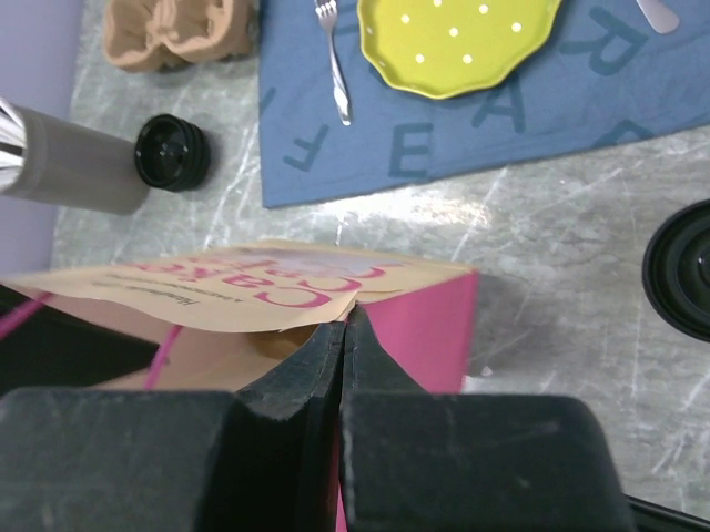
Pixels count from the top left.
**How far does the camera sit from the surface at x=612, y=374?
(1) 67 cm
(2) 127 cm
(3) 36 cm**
(3)

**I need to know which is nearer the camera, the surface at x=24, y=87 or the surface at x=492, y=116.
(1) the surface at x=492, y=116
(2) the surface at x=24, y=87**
(1)

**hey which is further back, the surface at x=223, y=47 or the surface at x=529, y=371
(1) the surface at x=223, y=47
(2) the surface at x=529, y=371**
(1)

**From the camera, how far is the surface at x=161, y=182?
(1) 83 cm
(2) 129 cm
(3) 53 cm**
(3)

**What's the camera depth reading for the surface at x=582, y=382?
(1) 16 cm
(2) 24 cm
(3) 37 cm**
(3)

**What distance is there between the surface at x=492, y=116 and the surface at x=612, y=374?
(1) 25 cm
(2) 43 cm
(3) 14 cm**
(1)

